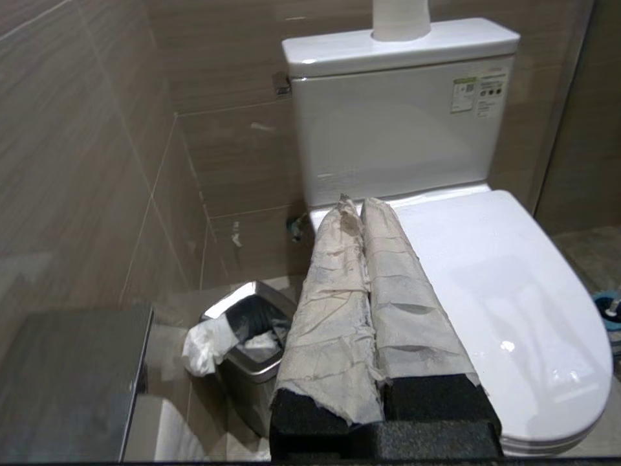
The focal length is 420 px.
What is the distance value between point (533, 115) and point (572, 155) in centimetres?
18.5

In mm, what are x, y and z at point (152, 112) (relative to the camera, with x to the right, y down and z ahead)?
(-302, -230, 811)

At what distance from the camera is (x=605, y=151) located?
1.19 meters

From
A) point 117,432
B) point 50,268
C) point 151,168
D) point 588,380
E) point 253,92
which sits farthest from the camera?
point 253,92

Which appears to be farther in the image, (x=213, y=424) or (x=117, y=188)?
(x=213, y=424)

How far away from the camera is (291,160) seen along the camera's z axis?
113.0cm

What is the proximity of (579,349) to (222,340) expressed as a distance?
59.7 cm

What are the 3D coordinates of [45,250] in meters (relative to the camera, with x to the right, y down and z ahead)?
(-0.249, 0.016, 0.396)

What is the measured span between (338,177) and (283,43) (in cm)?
28.1

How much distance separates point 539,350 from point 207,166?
865 mm

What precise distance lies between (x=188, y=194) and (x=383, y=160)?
47.3 cm

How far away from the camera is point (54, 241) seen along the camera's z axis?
41.1 cm

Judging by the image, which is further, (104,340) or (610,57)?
(610,57)

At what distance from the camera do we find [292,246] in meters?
1.32

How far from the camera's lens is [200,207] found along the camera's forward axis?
113.6cm

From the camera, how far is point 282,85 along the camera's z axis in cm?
76.3

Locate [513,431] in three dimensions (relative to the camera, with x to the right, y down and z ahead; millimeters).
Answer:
(244, 239, 496)

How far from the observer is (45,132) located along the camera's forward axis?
42.6cm

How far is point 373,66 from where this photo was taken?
0.74 m

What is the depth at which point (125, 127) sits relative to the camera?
0.66 m

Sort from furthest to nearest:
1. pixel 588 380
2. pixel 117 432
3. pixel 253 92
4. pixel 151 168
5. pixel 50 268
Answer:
pixel 253 92, pixel 151 168, pixel 588 380, pixel 50 268, pixel 117 432

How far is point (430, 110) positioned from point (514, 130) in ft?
1.52

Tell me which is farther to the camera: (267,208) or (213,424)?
(267,208)
